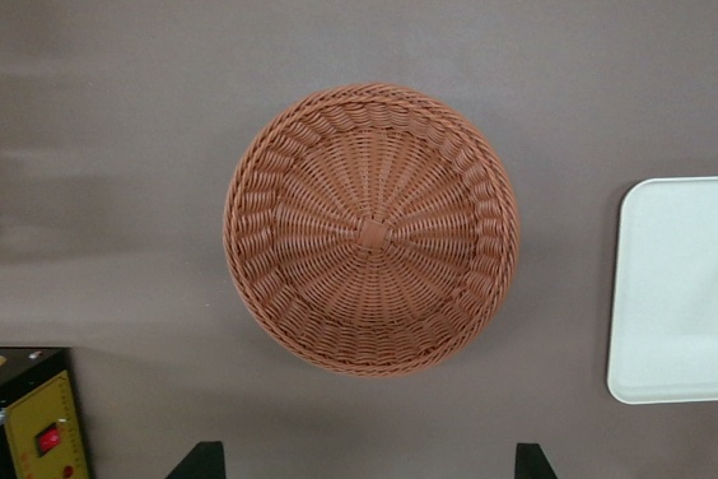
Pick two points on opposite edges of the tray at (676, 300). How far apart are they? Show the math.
Real size ≈ 26.7 cm
Opposite edges: (710, 177), (710, 399)
Apparent size = 399 - 177 = 222 px
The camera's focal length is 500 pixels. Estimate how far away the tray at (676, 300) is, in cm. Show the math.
Depth = focal length · real size / apparent size = 500 · 26.7 / 222 = 60.1 cm
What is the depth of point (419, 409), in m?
0.605
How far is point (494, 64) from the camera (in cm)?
49.6
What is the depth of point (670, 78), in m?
0.501
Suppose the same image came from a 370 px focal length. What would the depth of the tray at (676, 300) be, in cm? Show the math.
Depth = focal length · real size / apparent size = 370 · 26.7 / 222 = 44.5 cm
